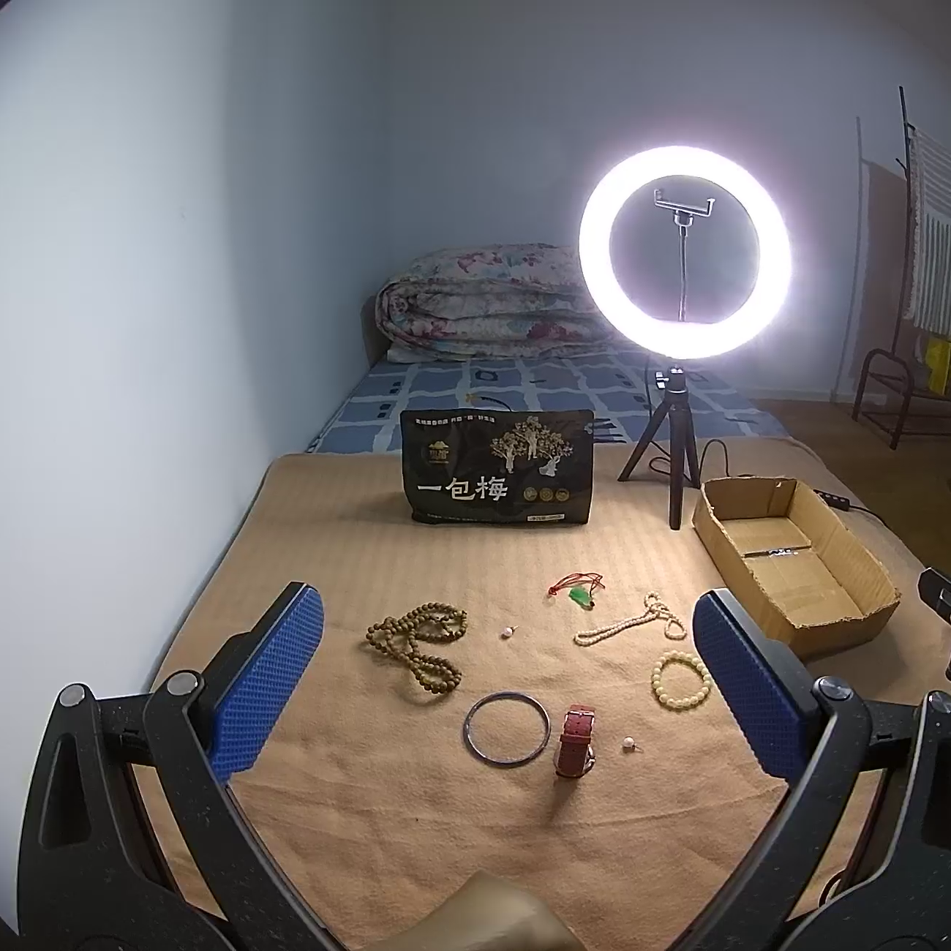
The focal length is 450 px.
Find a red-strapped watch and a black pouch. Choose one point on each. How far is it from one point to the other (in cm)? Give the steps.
Red-strapped watch: at (575, 740), depth ≈ 26.3 cm
Black pouch: at (498, 469), depth ≈ 55.1 cm
Offset across the image ≈ 19.0 cm
Depth offset = 55.1 − 26.3 = 28.8 cm
Distance = √(offset across the image² + depth offset²) = √(19.0² + 28.8²) = 34.5 cm
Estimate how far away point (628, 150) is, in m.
1.392
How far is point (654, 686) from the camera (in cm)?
34.5
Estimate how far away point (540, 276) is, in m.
1.165
